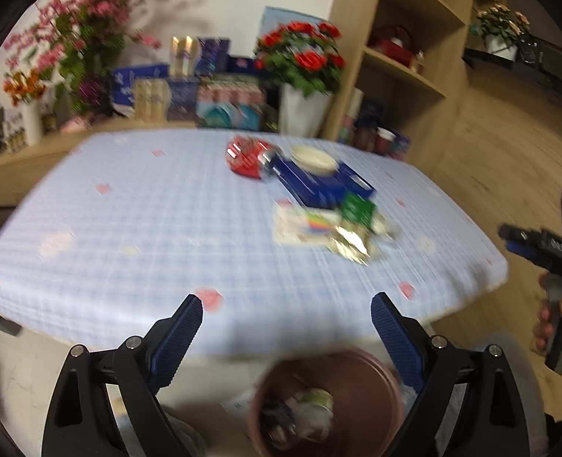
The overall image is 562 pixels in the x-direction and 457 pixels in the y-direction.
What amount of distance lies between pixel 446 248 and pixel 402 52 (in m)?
0.828

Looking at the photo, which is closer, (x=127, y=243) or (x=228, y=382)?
(x=127, y=243)

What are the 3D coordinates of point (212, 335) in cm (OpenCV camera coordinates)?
(-6.4, 10.0, 19.0)

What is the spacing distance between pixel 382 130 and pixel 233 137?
57.7cm

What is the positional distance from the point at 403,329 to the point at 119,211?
1.170 feet

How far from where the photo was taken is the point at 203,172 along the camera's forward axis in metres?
0.397

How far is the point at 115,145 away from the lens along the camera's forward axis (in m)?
0.438

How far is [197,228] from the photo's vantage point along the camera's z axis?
11.17 inches

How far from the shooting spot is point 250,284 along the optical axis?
9.34 inches

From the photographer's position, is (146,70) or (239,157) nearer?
(239,157)

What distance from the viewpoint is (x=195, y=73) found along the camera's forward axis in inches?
25.12

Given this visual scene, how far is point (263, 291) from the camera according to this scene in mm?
233

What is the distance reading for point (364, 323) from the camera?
0.232 meters

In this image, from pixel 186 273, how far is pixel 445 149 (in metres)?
1.046

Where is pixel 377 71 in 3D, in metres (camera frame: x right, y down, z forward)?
(0.451, -0.742, 0.814)

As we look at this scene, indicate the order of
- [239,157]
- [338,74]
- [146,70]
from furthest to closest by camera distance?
[146,70]
[338,74]
[239,157]

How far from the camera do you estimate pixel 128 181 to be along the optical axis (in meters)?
0.334

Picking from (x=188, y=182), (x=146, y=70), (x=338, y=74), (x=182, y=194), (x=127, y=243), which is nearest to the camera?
(x=127, y=243)

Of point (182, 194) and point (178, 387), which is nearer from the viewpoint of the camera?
point (182, 194)

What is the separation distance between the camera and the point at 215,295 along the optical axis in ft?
0.713

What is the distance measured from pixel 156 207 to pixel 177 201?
0.035 m

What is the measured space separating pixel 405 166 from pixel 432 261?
55.3 centimetres

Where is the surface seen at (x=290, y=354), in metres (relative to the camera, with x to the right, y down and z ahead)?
(0.009, 0.126, 0.204)
